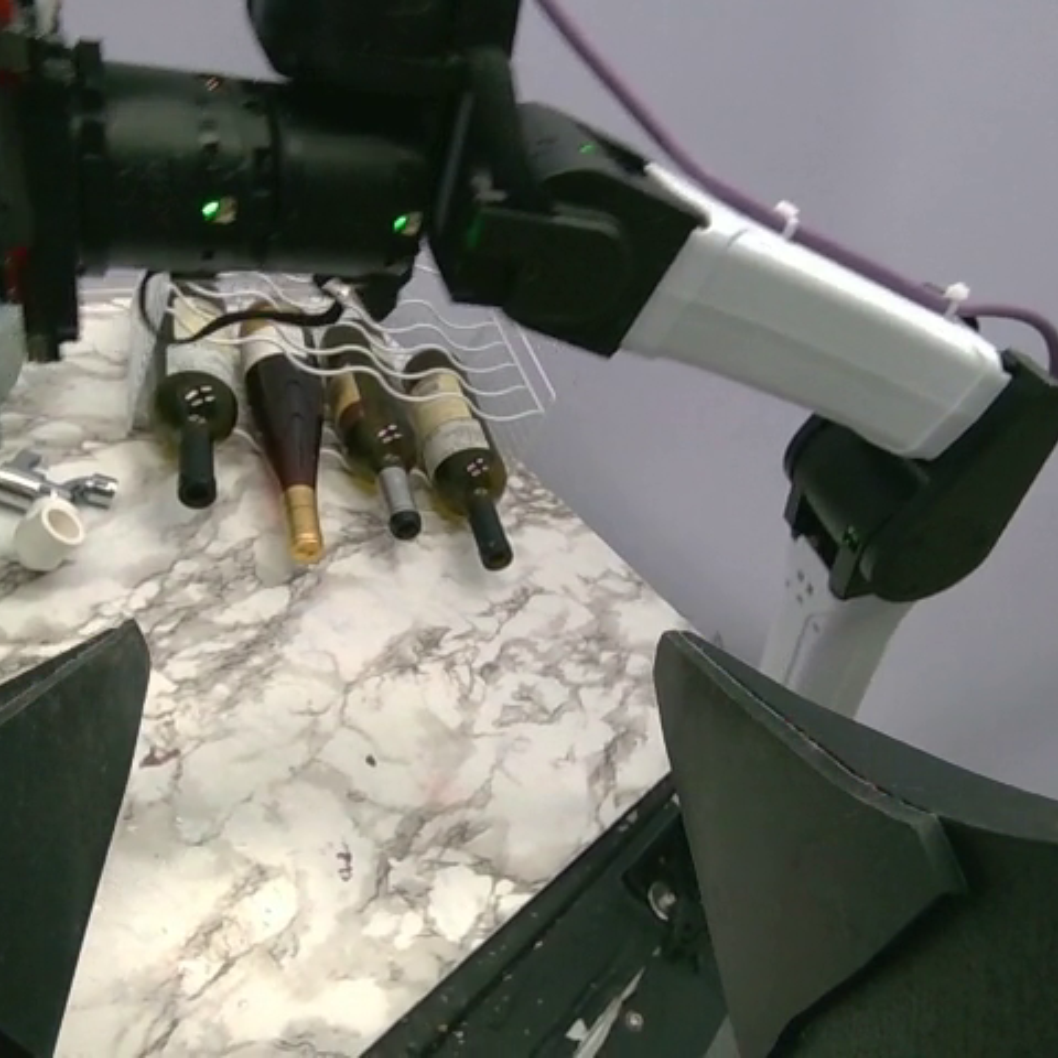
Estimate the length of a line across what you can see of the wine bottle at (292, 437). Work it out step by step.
Real span ≈ 5.3 cm
Endpoints: (263, 446), (320, 430)
Span in the image = √((320 − 263)² + (446 − 430)²) = 59 px
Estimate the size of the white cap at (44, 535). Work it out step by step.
Real span ≈ 5.0 cm
Endpoints: (19, 561), (73, 506)
Span in the image = √((73 − 19)² + (561 − 506)²) = 77 px
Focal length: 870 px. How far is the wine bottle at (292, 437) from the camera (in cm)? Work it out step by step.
Depth = focal length × real span / span in the image = 870 × 5.3 / 59 = 78.2 cm
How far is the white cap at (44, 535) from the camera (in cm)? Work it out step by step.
Depth = focal length × real span / span in the image = 870 × 5.0 / 77 = 56.5 cm
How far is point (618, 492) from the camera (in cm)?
100.7
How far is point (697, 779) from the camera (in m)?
0.13
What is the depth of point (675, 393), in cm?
92.9
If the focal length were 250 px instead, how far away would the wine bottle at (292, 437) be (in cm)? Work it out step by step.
Depth = focal length × real span / span in the image = 250 × 5.3 / 59 = 22.5 cm
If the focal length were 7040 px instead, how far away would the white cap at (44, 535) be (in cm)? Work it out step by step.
Depth = focal length × real span / span in the image = 7040 × 5.0 / 77 = 457.1 cm
